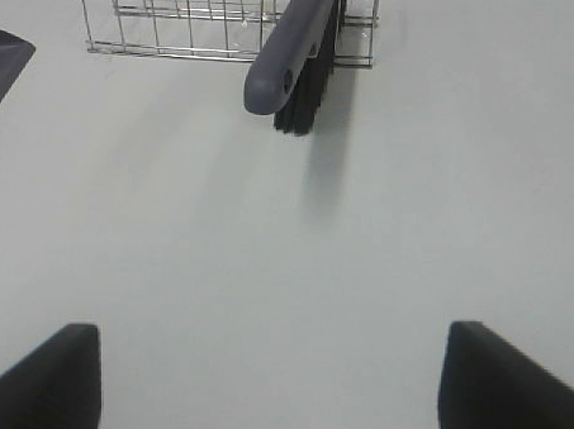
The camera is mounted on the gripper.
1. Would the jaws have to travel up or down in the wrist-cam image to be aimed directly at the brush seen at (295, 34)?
up
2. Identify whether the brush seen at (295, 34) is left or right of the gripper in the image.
right
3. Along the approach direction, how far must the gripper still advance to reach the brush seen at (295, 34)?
14.7 in
